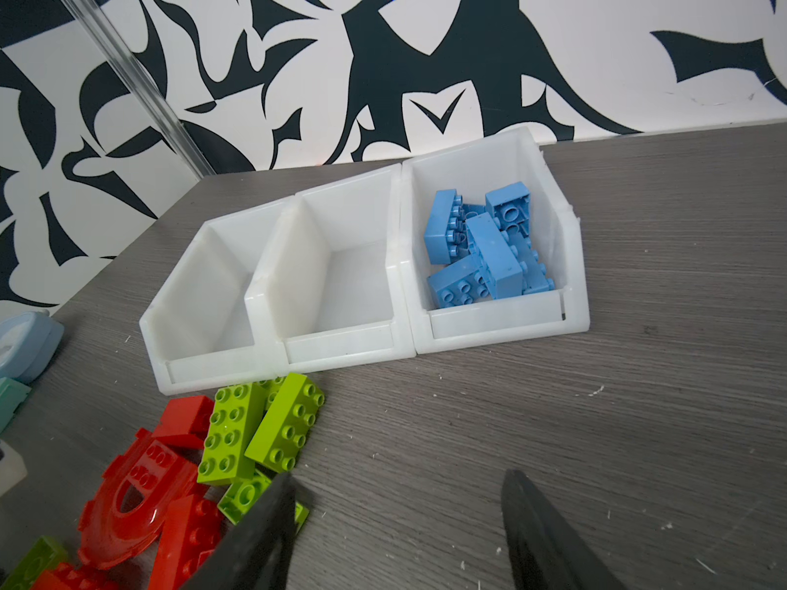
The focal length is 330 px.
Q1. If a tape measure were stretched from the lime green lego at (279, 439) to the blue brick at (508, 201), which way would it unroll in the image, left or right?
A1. right

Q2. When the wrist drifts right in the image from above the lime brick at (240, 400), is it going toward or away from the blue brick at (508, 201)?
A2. toward

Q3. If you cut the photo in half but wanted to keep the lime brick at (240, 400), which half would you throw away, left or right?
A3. right

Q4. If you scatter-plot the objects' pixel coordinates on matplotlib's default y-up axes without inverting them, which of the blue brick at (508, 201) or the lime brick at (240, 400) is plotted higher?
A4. the lime brick

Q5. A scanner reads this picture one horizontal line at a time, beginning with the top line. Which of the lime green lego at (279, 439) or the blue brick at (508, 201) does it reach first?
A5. the blue brick

